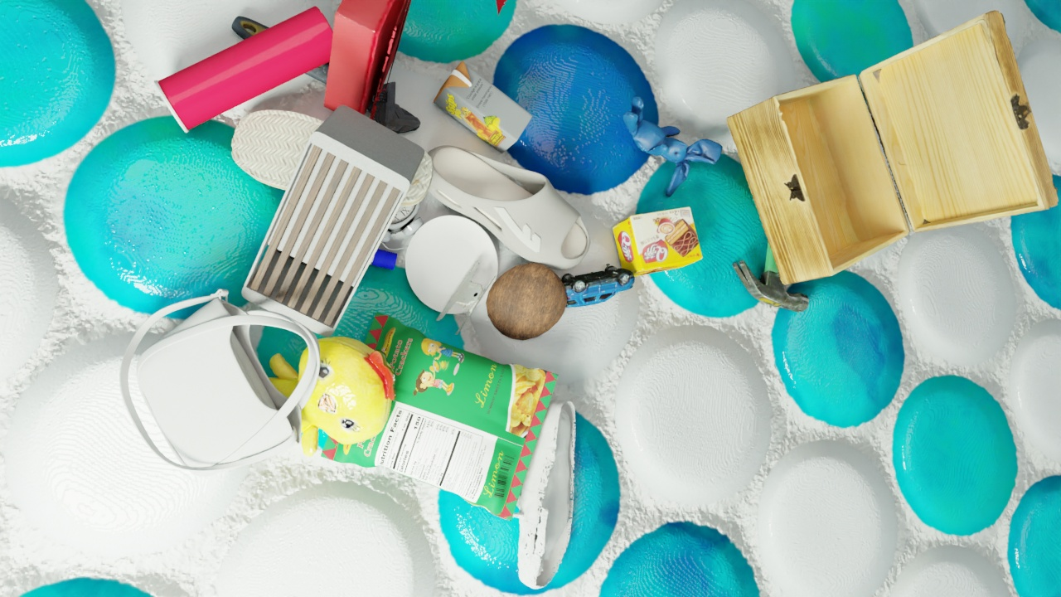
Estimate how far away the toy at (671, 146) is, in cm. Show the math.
Edges: (626, 112), (714, 164)
Physical size ≈ 15.6 cm
Size in the image = √((714 − 626)² + (164 − 112)²) = 102 px
Focal length ≈ 760 px
Distance = focal length × physical size / size in the image = 760 × 15.6 / 102 = 116.2 cm
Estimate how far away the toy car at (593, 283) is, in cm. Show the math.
Edges: (565, 292), (634, 278)
Physical size ≈ 10.2 cm
Size in the image = √((634 − 565)² + (292 − 278)²) = 70 px
Distance = focal length × physical size / size in the image = 760 × 10.2 / 70 = 110.7 cm
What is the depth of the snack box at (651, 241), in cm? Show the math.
Edges: (616, 248), (697, 233)
Physical size ≈ 12.2 cm
Size in the image = √((697 − 616)² + (248 − 233)²) = 82 px
Distance = focal length × physical size / size in the image = 760 × 12.2 / 82 = 113.1 cm
